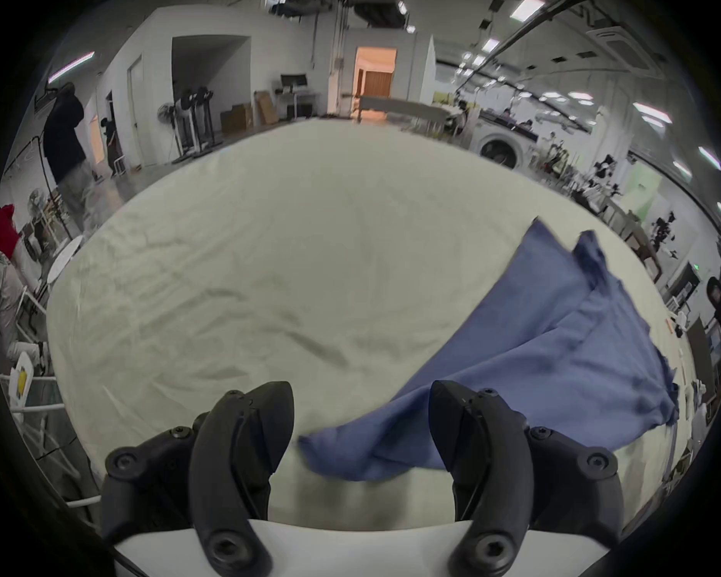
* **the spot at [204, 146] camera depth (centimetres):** 262
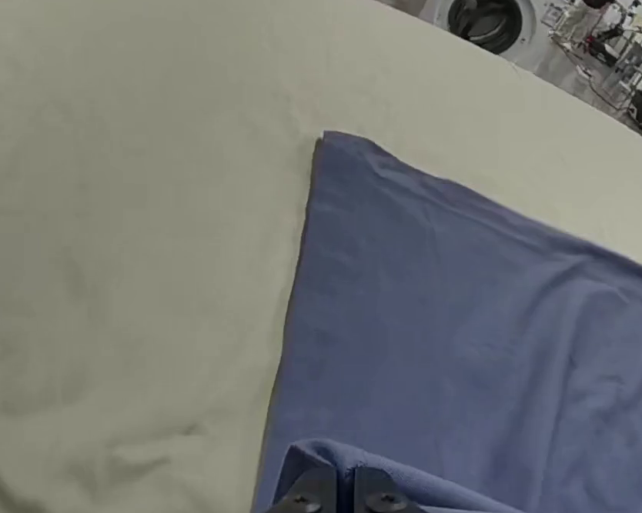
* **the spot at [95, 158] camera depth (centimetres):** 27
